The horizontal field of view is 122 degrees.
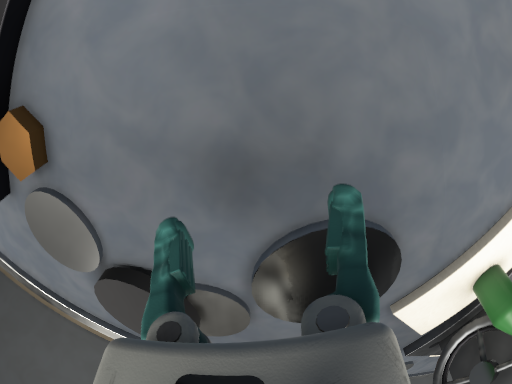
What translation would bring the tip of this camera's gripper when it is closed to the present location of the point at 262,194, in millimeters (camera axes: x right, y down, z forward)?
(5, -12, 48)

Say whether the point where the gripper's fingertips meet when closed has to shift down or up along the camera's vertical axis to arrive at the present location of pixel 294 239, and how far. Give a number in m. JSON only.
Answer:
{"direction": "down", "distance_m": 0.023}

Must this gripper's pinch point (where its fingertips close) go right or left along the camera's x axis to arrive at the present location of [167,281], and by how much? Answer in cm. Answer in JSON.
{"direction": "left", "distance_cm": 3.5}

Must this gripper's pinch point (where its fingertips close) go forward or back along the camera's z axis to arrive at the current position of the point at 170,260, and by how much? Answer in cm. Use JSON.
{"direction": "back", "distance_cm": 2.6}

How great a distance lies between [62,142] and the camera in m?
0.15

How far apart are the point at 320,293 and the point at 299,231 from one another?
0.269 feet

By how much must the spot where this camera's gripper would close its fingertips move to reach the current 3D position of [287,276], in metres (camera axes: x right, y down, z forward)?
(0.028, 0.061, 0.079)

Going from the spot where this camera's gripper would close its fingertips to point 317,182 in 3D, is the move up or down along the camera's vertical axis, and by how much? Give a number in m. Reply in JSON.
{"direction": "up", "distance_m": 0.020}

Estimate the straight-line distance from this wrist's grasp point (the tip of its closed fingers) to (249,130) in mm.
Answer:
58

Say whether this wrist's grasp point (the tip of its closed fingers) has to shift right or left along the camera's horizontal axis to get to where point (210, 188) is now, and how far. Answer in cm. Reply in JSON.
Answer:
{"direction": "left", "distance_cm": 3.2}

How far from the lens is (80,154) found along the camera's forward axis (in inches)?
6.08

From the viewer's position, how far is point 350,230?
0.09 m

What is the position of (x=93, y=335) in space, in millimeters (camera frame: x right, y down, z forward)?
(-2012, 1777, 2118)

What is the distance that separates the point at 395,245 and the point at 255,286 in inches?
5.21

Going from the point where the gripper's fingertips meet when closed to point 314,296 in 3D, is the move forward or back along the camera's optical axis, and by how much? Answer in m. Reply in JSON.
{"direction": "forward", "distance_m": 0.096}

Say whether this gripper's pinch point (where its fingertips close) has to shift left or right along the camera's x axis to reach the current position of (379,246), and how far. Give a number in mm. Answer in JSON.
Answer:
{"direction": "right", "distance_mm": 106}

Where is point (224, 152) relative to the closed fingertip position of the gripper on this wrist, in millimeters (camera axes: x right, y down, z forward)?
(-21, -39, 33)

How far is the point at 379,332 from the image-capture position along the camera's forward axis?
0.04 m

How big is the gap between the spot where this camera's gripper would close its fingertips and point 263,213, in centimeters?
5.7

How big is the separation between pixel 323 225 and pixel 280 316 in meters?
0.13
